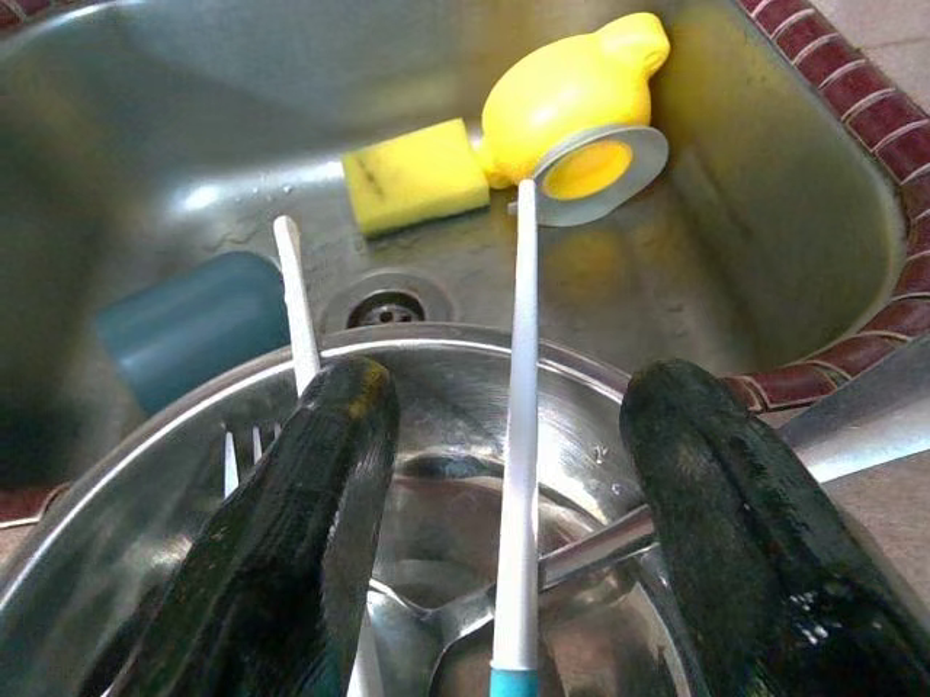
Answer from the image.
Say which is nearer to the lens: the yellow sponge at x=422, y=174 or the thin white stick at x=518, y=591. The thin white stick is the nearer one.
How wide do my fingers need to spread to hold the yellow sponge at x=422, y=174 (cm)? Probably around 9.0 centimetres.
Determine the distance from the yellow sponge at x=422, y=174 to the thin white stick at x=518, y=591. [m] Somewhere around 0.349 metres.
